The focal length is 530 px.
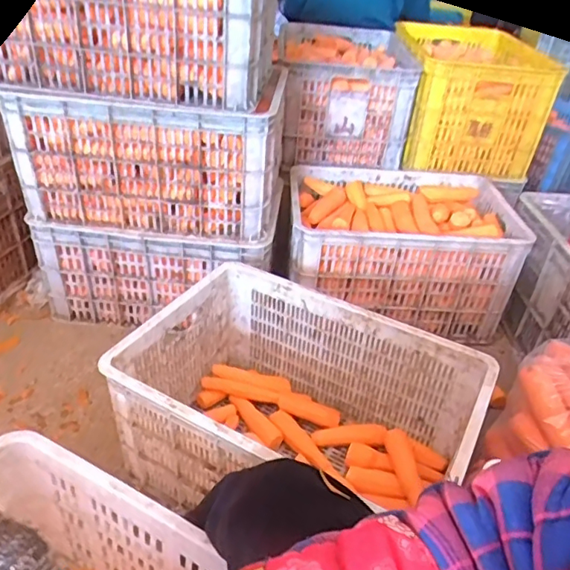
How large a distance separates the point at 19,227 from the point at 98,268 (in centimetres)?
29.4

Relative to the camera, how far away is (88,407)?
1062 millimetres

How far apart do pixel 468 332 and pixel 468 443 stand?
2.018ft

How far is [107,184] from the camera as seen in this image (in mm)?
1042

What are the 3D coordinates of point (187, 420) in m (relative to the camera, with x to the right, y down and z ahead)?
(-0.132, 0.185, 0.720)

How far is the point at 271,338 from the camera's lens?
42.11 inches

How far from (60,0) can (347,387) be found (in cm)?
83.4

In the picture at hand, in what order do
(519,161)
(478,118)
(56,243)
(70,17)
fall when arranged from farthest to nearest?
1. (519,161)
2. (478,118)
3. (56,243)
4. (70,17)

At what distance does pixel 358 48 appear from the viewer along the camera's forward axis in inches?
61.33

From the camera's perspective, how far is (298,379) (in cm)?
108.7

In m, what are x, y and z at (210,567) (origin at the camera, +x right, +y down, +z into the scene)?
(-0.083, 0.314, 0.589)

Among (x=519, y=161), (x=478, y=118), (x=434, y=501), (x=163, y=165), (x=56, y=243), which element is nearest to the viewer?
(x=434, y=501)

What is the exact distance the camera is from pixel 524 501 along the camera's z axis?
25.1 cm

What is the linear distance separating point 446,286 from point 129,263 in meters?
0.705

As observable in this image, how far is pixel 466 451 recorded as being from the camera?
71.7 cm

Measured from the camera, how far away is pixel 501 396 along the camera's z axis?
3.667 ft

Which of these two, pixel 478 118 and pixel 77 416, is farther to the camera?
pixel 478 118

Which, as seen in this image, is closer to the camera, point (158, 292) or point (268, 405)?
point (268, 405)

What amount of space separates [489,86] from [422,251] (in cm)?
44.2

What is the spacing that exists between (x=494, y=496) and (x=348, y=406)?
801mm

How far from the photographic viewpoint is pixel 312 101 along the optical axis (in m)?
1.297

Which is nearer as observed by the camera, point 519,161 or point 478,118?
point 478,118

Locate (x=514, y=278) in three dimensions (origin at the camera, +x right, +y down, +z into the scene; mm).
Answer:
(527, -15, 1215)
